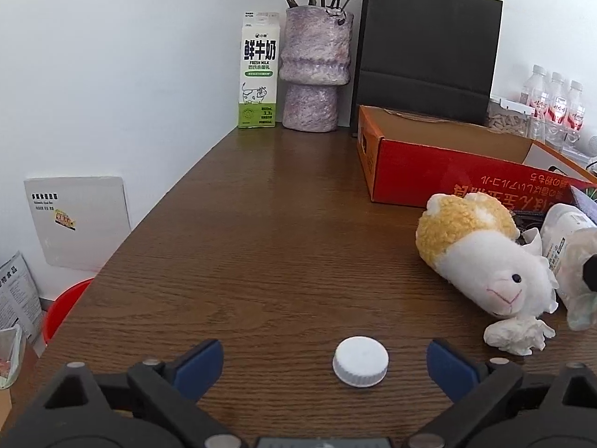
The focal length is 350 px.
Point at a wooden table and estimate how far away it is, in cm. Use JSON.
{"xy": [259, 247], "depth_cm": 27.9}
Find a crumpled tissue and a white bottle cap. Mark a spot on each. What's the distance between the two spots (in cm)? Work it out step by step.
Crumpled tissue: at (519, 336), depth: about 18.2 cm
White bottle cap: at (360, 362), depth: about 17.7 cm
Offset in the image plane: about 9.9 cm
Depth offset = 18.2 - 17.7 = 0.5 cm
Straight-line distance = sqrt(offset in the image plane^2 + depth offset^2) = sqrt(9.9^2 + 0.5^2) = 9.9 cm
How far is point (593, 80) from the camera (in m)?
0.60
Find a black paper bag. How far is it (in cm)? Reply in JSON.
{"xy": [426, 52], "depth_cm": 53.3}
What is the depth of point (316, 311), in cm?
22.1
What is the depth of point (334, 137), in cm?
60.6
